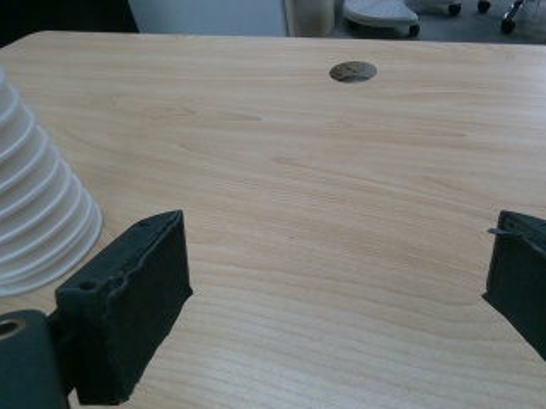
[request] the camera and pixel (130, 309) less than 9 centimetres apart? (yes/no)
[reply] Yes.
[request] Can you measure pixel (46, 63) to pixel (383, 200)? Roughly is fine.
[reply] The actual distance between pixel (46, 63) and pixel (383, 200) is close to 51 centimetres.
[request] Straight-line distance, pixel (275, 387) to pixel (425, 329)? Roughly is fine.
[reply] Measured point to point, pixel (275, 387) and pixel (425, 329) are 8 centimetres apart.
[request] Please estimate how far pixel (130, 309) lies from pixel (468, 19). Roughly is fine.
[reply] Straight-line distance, pixel (130, 309) to pixel (468, 19): 224 centimetres.
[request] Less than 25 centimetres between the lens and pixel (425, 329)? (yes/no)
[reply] Yes.
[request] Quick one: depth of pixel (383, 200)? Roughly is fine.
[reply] From the viewpoint of this photo, pixel (383, 200) is 25 centimetres away.
